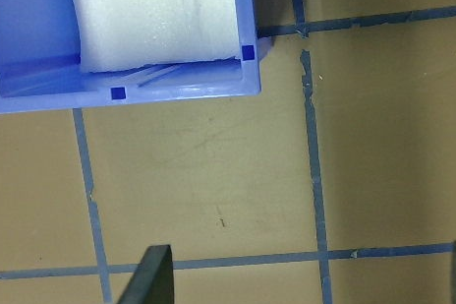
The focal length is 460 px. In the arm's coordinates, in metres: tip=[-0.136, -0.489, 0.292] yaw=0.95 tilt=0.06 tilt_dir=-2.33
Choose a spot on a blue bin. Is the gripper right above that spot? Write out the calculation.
Blue bin: pixel (20, 0)
Going straight down, the gripper lands at: (304, 115)
Error right in the picture: about -0.223 m
Error up in the picture: about 0.111 m
Picture right, in the arm's axes = (cos(yaw), sin(yaw)) = (cos(0.95), sin(0.95)) = (0.582, 0.813)
Picture up, in the arm's axes = (-sin(yaw), cos(yaw)) = (-0.813, 0.582)
Move = error right * picture right + error up * picture up = -0.223 * (0.582, 0.813) + 0.111 * (-0.813, 0.582) = (-0.220, -0.117) m
Target = tip + move = (-0.136, -0.489) + (-0.220, -0.117) = (-0.356, -0.606) m
Length of the move = sqrt((-0.220)^2 + (-0.117)^2) = 0.249 m
Lined up (within 0.02 m)? 0.249 >= 0.02, so no
